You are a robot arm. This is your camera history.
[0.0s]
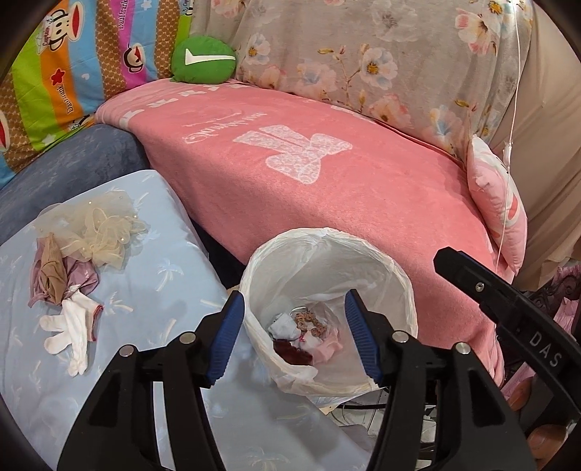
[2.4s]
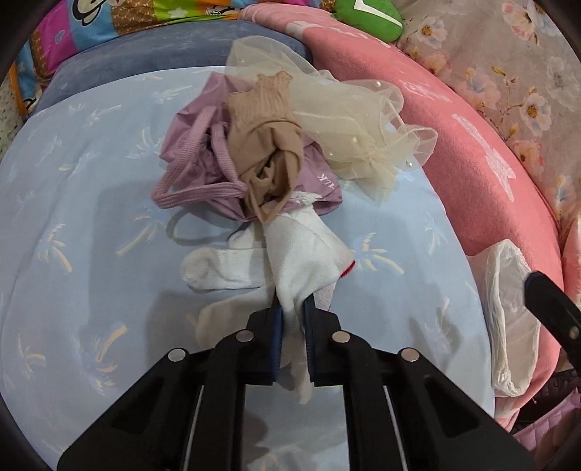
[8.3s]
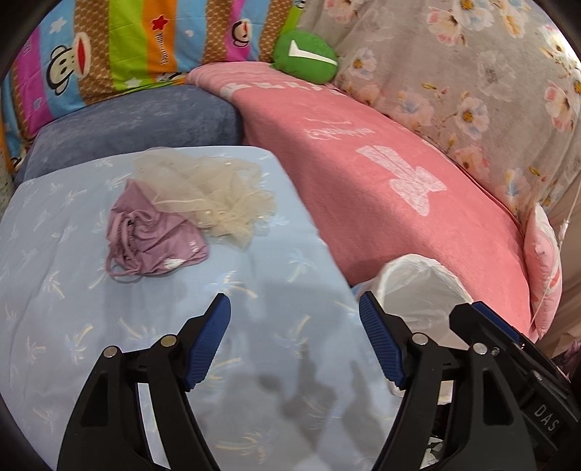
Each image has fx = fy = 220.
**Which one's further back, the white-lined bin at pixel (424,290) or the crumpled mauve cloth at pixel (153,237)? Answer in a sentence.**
The white-lined bin is more distant.

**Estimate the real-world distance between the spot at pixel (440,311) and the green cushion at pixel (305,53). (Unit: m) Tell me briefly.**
Somewhere around 1.197 meters.

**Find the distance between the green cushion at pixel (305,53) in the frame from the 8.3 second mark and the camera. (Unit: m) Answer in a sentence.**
That's 0.844 meters.

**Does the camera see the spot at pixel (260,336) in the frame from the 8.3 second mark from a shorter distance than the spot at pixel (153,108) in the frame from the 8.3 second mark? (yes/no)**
Yes.

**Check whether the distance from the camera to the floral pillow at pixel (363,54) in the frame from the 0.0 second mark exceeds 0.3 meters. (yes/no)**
Yes.

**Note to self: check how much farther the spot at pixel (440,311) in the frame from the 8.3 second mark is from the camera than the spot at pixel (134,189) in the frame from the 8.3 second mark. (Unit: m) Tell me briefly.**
0.152 meters, approximately.

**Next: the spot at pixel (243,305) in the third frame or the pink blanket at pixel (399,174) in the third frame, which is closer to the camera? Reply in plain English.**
The spot at pixel (243,305) in the third frame, by the look of it.

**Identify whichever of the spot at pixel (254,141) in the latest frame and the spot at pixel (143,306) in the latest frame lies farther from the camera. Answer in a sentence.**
The more distant is the spot at pixel (254,141) in the latest frame.

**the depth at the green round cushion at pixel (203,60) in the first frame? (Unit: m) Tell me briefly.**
Roughly 0.780 meters from the viewpoint.

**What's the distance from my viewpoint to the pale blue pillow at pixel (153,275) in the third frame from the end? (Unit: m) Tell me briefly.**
Maybe 0.255 meters.

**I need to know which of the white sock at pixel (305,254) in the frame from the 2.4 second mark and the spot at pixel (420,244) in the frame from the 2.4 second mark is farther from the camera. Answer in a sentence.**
The spot at pixel (420,244) in the frame from the 2.4 second mark sits farther back.

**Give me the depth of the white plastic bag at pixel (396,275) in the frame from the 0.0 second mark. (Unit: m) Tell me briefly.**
Maybe 0.325 meters.

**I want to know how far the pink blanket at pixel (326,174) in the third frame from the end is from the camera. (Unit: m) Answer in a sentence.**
I'd say 0.430 meters.

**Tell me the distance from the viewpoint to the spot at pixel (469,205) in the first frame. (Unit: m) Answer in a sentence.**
I'd estimate 0.501 meters.

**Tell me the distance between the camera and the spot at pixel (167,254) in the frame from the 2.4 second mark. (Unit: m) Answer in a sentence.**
Its depth is about 0.123 meters.

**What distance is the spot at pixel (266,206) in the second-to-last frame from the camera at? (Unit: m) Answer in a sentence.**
It's about 0.119 meters away.

